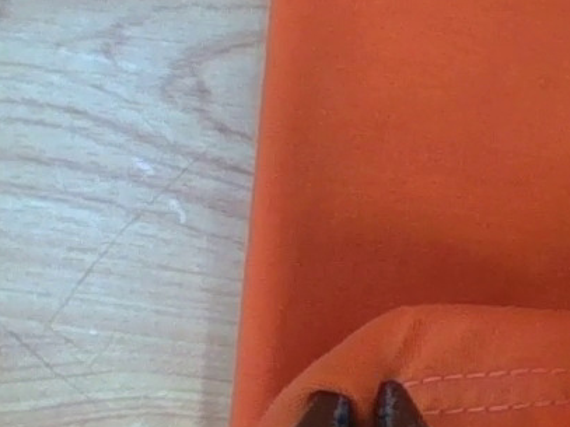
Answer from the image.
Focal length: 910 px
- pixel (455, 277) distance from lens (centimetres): 17
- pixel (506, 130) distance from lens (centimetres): 17
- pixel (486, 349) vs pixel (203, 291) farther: pixel (203, 291)
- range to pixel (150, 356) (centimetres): 19
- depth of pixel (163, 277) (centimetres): 19
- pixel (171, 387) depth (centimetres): 19
